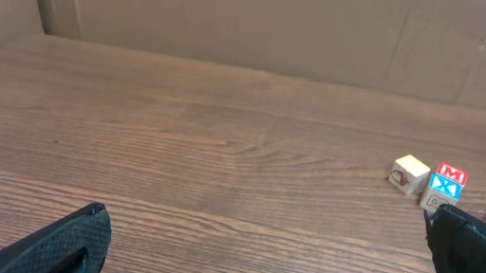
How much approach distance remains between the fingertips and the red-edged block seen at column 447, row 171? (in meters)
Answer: The approach depth from the fingertips to the red-edged block seen at column 447, row 171 is about 0.218m.
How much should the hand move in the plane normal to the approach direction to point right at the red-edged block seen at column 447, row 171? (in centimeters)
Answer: To line the gripper up with the red-edged block seen at column 447, row 171 in its own frame, it should move 21.1cm right and 14.6cm down.
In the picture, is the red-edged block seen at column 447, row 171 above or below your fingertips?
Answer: In the picture, the red-edged block seen at column 447, row 171 is above the fingertips.
